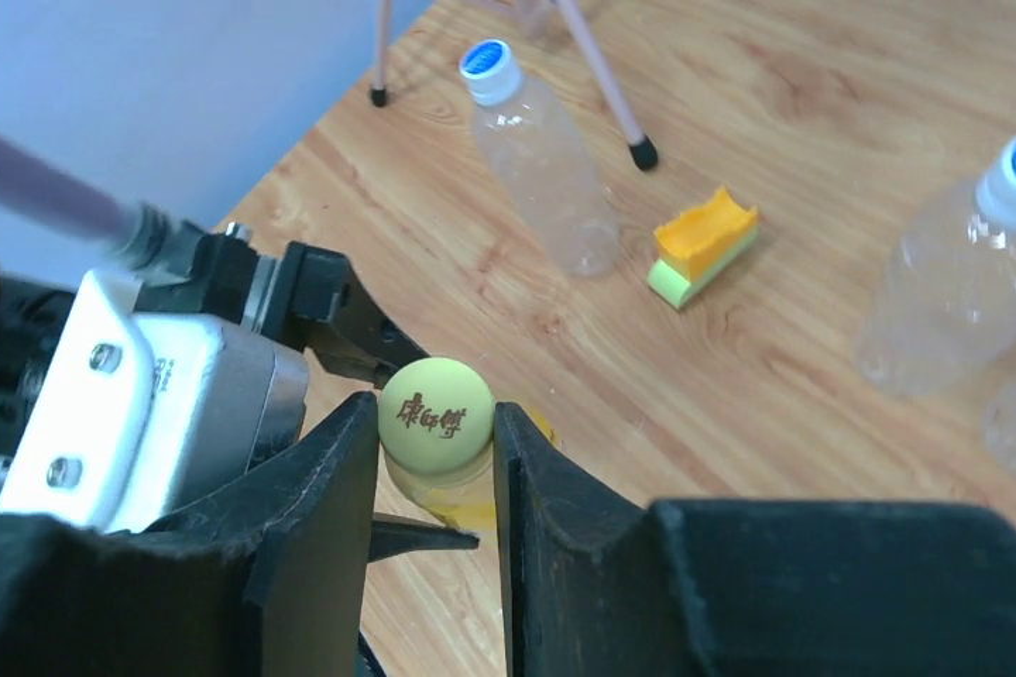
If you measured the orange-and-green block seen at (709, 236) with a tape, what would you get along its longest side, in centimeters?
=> 8.3
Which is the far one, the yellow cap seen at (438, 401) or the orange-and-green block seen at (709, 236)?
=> orange-and-green block
